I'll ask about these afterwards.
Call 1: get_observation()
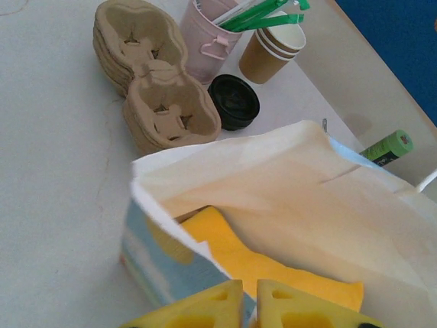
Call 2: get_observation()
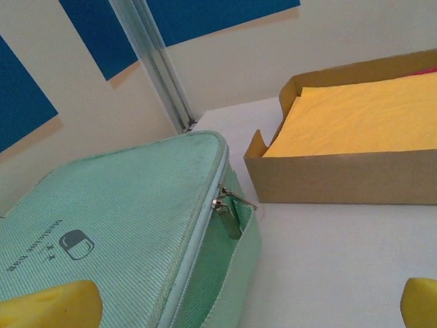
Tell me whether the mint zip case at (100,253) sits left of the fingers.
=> Yes.
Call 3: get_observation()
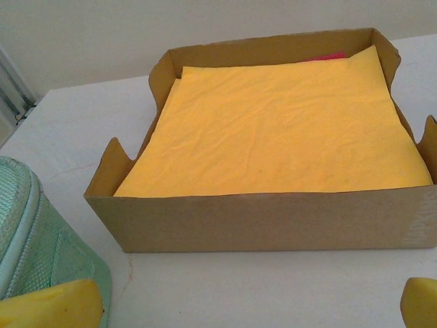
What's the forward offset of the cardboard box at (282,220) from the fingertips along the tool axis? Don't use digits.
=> Three inches.
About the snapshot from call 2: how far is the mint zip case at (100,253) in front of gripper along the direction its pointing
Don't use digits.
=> Three inches.
